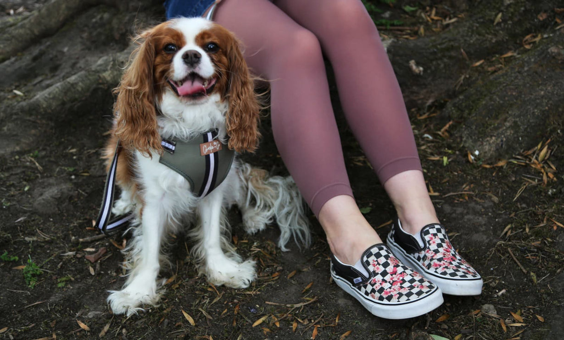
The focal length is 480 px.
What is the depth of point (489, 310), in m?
1.960
